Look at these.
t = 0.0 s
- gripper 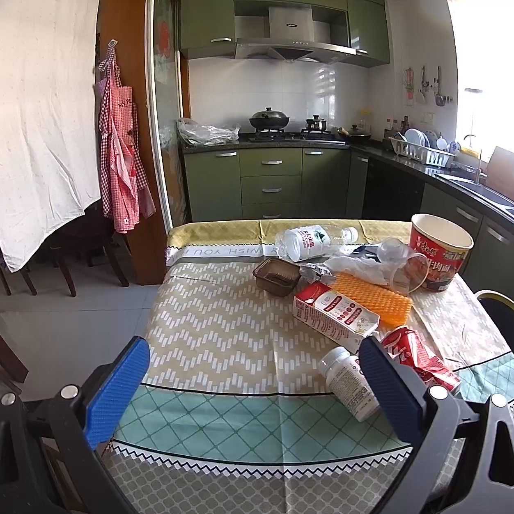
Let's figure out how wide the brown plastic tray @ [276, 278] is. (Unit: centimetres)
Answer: 7.4
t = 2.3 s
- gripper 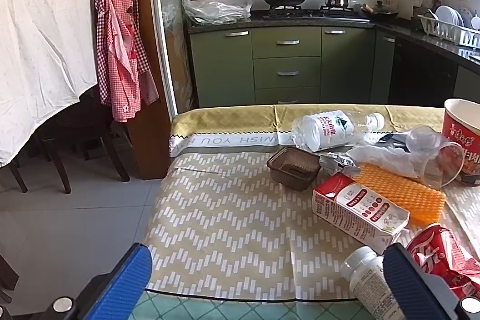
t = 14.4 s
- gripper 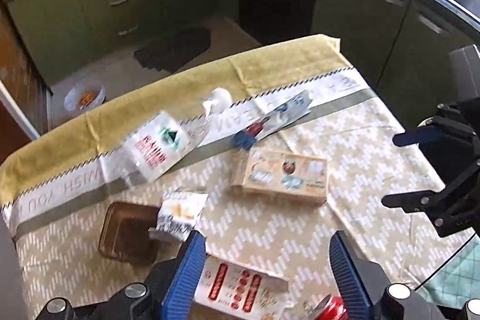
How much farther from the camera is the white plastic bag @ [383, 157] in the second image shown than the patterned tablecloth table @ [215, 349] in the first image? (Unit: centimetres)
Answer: 7.2
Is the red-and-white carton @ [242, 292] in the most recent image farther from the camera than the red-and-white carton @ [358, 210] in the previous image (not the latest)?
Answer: no
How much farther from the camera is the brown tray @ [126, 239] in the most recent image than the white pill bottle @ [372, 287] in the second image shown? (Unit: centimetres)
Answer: 7.1
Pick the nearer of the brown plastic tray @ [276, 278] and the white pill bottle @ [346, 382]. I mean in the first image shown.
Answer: white pill bottle
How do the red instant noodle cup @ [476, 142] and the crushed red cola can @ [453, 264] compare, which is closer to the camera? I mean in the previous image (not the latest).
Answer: crushed red cola can
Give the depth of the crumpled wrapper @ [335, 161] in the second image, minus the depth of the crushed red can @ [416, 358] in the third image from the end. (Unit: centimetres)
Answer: 14.9
